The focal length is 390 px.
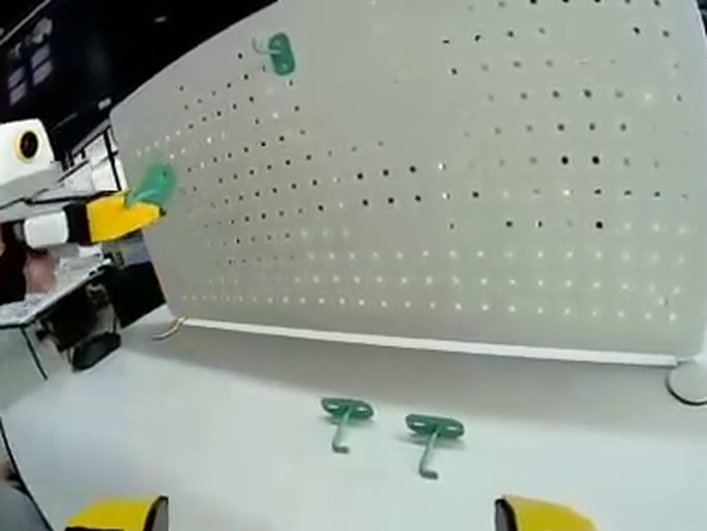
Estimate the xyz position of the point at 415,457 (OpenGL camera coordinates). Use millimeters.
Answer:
(46, -135, -252)

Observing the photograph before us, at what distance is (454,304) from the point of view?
0.36m

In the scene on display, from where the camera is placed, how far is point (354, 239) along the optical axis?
0.39 meters

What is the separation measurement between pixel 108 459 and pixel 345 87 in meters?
0.42

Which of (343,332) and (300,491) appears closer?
(300,491)

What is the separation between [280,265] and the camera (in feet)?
1.46

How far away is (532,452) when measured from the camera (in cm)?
23.1

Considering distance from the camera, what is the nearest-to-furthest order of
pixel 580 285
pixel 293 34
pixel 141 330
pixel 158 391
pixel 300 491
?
1. pixel 300 491
2. pixel 580 285
3. pixel 293 34
4. pixel 158 391
5. pixel 141 330

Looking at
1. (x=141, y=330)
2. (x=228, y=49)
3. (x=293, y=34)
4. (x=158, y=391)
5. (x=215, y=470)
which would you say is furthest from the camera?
(x=141, y=330)

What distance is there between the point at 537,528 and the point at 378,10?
35.5 cm

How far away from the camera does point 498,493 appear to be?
0.21 m

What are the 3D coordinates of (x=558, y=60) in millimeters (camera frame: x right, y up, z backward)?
(156, 161, -239)

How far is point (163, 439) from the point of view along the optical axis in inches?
12.47

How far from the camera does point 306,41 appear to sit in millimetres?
325

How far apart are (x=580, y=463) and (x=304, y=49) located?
0.41 m

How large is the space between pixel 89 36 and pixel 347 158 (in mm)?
653

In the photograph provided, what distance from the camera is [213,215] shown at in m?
0.47

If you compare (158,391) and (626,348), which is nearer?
(626,348)

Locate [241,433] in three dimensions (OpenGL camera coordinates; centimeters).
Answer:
(-9.8, -14.7, -31.1)

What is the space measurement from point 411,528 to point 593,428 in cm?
15.4

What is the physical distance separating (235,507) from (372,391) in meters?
0.16

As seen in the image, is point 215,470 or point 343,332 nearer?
point 215,470

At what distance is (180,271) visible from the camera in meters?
0.54
